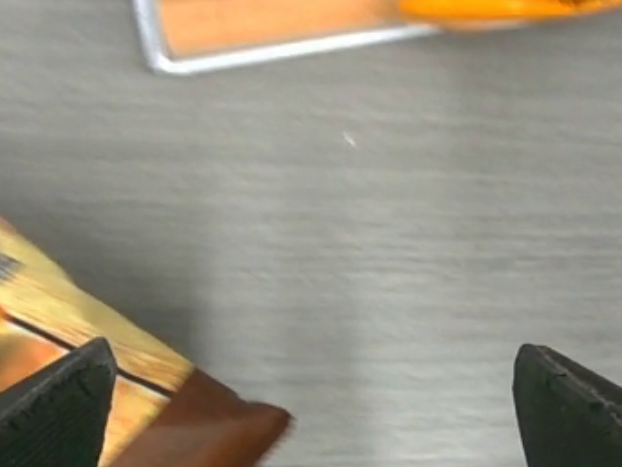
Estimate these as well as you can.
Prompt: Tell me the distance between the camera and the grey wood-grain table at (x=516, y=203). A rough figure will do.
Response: 31 cm

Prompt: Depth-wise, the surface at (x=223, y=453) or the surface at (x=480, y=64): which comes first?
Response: The surface at (x=223, y=453)

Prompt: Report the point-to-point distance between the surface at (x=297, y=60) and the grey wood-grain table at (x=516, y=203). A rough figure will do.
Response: 11 cm

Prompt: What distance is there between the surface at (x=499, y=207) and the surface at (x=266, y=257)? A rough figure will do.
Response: 10 cm

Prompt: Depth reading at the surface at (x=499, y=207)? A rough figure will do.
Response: 30 cm

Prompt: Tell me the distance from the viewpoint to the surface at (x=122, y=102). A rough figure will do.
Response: 28 cm

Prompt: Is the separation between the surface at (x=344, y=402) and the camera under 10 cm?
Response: No

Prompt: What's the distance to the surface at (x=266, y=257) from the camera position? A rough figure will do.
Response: 29 cm

